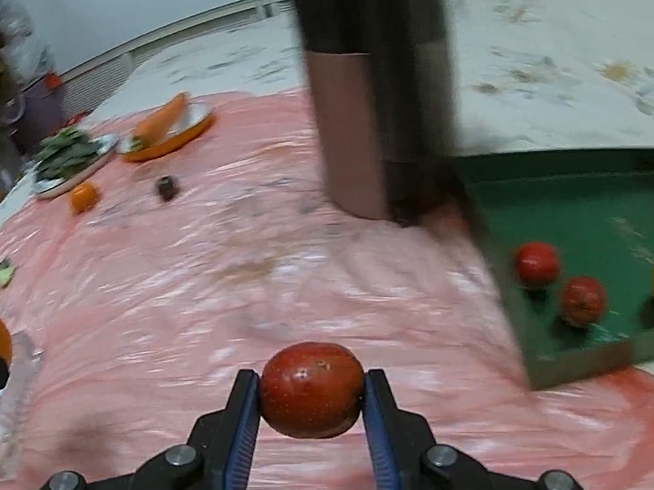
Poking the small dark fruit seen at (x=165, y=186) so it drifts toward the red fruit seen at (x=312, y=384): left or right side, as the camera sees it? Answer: left
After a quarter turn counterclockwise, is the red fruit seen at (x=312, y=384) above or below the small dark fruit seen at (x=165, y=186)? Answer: above
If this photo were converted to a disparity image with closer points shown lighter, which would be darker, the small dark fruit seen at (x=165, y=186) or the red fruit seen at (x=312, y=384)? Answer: the small dark fruit
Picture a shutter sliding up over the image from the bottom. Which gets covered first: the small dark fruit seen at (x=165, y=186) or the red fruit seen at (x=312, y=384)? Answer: the red fruit
